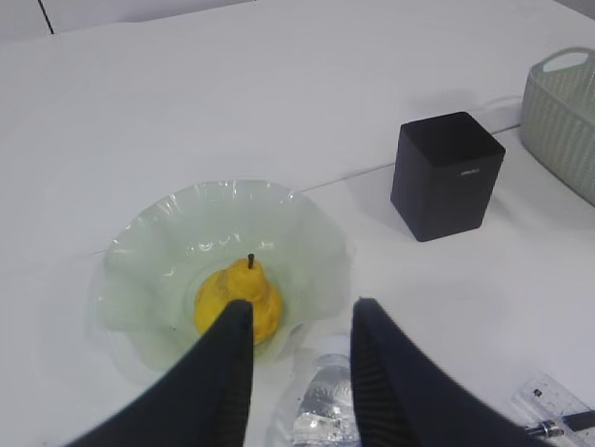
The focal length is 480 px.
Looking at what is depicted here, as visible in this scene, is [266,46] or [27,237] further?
[266,46]

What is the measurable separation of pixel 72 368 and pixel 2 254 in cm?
18.0

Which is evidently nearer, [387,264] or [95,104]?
[387,264]

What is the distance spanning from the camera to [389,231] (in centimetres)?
51.2

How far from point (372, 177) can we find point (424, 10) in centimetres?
49.1

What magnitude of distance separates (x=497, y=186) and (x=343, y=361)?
311mm

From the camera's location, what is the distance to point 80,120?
26.78 inches

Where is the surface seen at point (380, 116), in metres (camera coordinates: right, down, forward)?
(0.117, -0.150, 0.664)

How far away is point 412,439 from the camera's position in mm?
71

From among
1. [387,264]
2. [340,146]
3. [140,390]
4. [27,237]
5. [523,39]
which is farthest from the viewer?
[523,39]

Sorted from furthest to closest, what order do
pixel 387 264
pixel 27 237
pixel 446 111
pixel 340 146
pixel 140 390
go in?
pixel 446 111
pixel 340 146
pixel 27 237
pixel 387 264
pixel 140 390

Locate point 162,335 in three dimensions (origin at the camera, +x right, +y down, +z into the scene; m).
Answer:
(-0.116, 0.097, 0.417)

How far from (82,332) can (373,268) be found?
280 mm

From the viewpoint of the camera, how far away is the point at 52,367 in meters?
0.417

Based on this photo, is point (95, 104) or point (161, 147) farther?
point (95, 104)

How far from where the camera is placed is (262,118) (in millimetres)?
670

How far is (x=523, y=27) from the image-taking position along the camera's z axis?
829 millimetres

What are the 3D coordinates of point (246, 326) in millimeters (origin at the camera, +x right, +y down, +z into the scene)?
(-11, 22, 103)

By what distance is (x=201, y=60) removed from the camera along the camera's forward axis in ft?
2.591

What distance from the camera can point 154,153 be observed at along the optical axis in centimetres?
62.3

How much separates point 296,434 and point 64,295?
276mm

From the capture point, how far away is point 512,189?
21.74 inches
